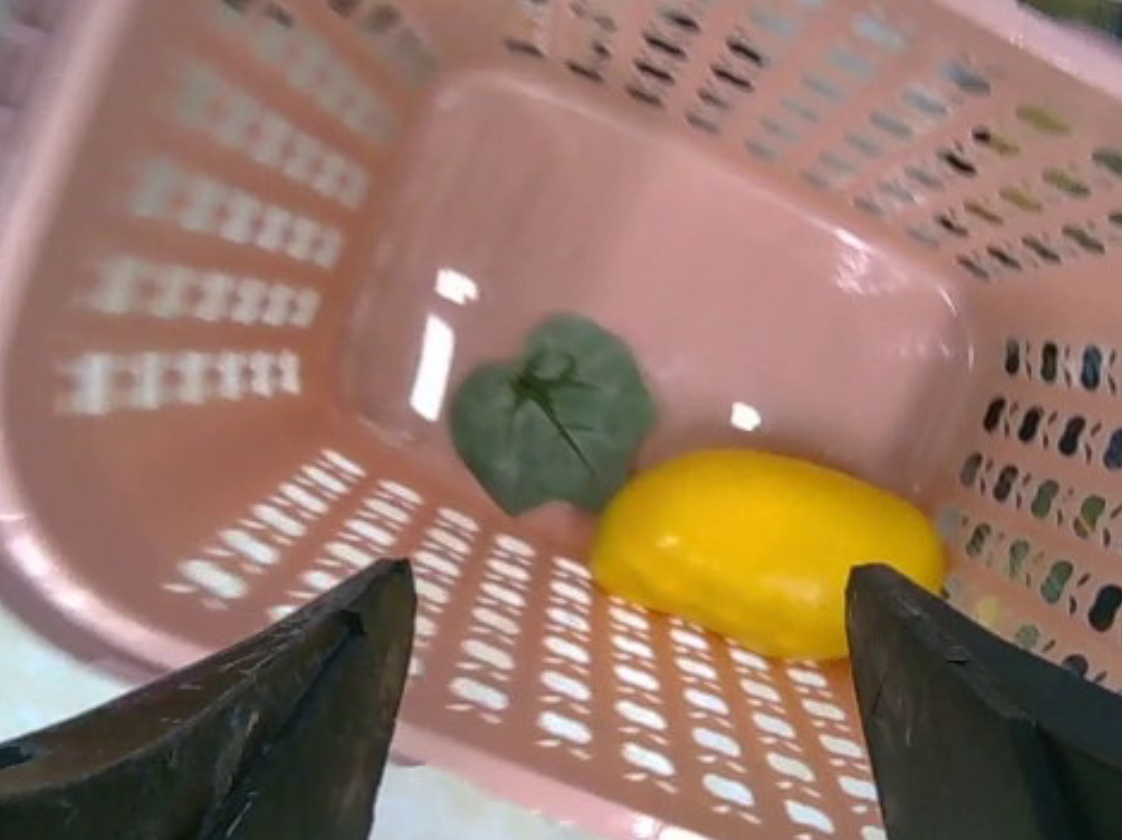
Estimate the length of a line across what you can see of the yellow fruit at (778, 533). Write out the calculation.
Real span ≈ 6.5 cm
Opposite edges: (735, 641), (807, 463)
Span in the image = √((807 − 735)² + (641 − 463)²) = 192 px
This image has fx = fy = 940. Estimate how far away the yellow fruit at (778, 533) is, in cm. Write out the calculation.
Distance = focal length × real span / span in the image = 940 × 6.5 / 192 = 31.8 cm
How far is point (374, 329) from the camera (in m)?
0.343
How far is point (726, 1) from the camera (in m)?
0.231
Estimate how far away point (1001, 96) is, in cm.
22.3
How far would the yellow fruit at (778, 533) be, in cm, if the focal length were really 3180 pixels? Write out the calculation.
Distance = focal length × real span / span in the image = 3180 × 6.5 / 192 = 107.7 cm
